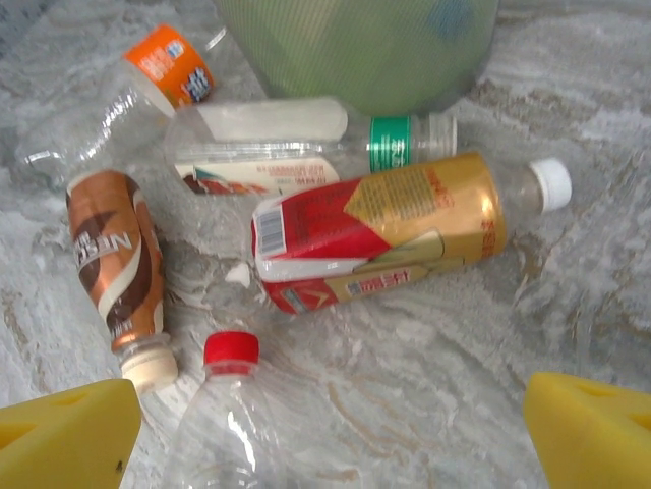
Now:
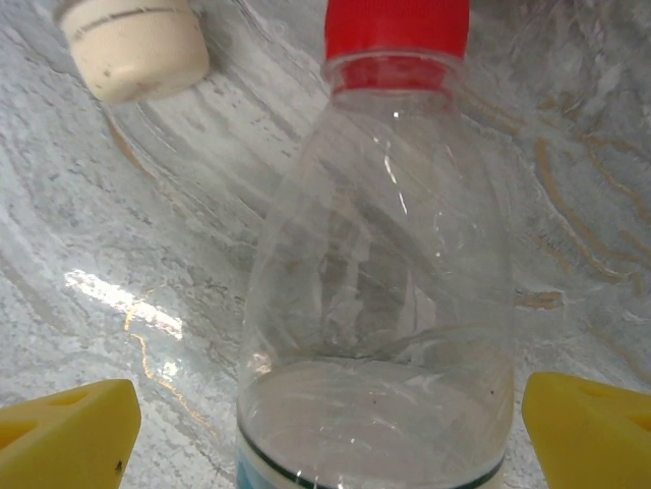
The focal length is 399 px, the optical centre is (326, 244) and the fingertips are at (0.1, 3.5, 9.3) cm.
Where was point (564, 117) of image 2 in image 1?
[339, 369]
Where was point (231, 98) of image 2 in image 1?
[190, 384]
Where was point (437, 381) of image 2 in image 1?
out of view
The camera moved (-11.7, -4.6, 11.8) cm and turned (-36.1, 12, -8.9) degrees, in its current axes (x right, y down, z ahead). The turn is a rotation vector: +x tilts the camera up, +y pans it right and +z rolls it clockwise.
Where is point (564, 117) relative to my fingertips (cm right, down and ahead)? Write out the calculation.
In image 1: (339, 369)
Lens distortion: small
Without the rotation = (339, 369) rotated by (36.1, -12, 8.9) degrees = (252, 102)
Disparity in x = 252 - 564 = -312 px
Pixels from centre = 252 - 326 = -74 px
Depth = (focal length * move right - pixels from centre * move ahead) / disparity = (399 * (-11.7) - (-74) * 11.8) / (-312) = (-4668.3 - (-873.2)) / (-312) = -3795.1 / (-312) = 12.2 cm
Right of the camera = (x - centre x) * depth / focal length = (564 - 326) * 12.2 / 399 = 7.3 cm
Down from the camera = (y - centre y) * depth / focal length = (117 - 244) * 12.2 / 399 = -3.9 cm
From the fingertips = (right, down, depth) - fingertips = (7.3, -3.9, 12.2) - (0.1, 3.5, 9.3) = (7.2, -7.4, 2.9) cm
If I closed now, would that point be between the fingertips? no
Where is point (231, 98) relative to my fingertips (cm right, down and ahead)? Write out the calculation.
In image 1: (190, 384)
Lens distortion: small
Without the rotation = (190, 384) rotated by (36.1, -12, 8.9) degrees = (84, 92)
Disparity in x = 84 - 231 = -147 px
Pixels from centre = 84 - 326 = -242 px
Depth = (focal length * move right - pixels from centre * move ahead) / disparity = (399 * (-11.7) - (-242) * 11.8) / (-147) = (-4668.3 - (-2855.6)) / (-147) = -1812.7 / (-147) = 12.3 cm
Right of the camera = (x - centre x) * depth / focal length = (231 - 326) * 12.3 / 399 = -2.9 cm
Down from the camera = (y - centre y) * depth / focal length = (98 - 244) * 12.3 / 399 = -4.5 cm
From the fingertips = (right, down, depth) - fingertips = (-2.9, -4.5, 12.3) - (0.1, 3.5, 9.3) = (-3.0, -8.0, 3.0) cm
If I closed now, would that point be between the fingertips? no
